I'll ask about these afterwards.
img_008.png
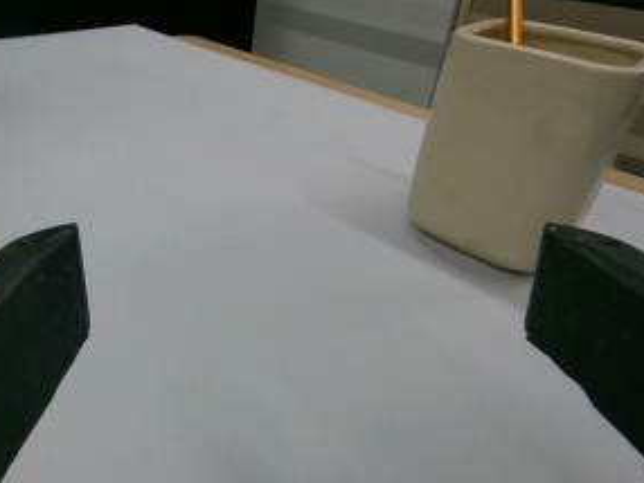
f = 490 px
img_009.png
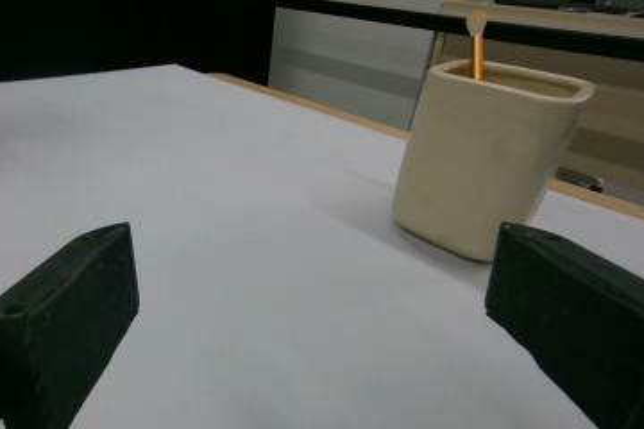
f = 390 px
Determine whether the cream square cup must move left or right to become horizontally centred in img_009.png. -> left
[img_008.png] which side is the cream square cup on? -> right
